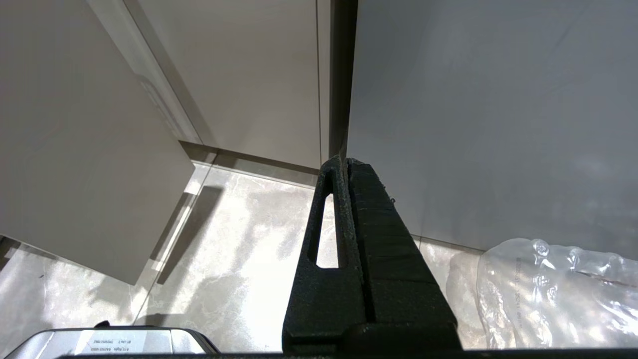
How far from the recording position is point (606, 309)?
1.781ft

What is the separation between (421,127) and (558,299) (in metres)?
0.42

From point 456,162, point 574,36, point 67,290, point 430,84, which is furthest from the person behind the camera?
point 67,290

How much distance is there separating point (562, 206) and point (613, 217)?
2.70 inches

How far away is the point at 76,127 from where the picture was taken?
1.432ft

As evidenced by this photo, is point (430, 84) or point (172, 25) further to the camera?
point (172, 25)

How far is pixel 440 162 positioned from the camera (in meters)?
0.48

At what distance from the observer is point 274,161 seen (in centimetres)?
82.3

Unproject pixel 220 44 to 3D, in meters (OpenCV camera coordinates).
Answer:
(-0.157, -0.213, 0.495)

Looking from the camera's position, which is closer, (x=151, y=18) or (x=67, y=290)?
(x=151, y=18)

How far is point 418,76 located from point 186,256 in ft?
2.15

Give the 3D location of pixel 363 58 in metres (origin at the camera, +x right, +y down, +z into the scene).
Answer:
(0.047, -0.141, 0.367)

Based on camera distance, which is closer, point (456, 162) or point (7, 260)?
point (456, 162)

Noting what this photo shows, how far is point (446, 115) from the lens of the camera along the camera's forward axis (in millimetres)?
401

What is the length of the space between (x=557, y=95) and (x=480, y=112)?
0.247 feet

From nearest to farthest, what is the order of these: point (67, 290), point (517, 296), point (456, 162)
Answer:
point (456, 162), point (517, 296), point (67, 290)

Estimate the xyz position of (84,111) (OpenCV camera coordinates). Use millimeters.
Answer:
(-332, -97, 445)

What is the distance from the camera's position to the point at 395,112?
0.42 m

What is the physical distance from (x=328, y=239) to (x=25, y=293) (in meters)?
0.71

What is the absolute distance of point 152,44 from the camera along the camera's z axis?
530 millimetres

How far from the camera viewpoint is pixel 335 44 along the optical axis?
465mm

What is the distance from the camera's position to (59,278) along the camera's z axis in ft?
2.44

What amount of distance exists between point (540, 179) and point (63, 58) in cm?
65.3
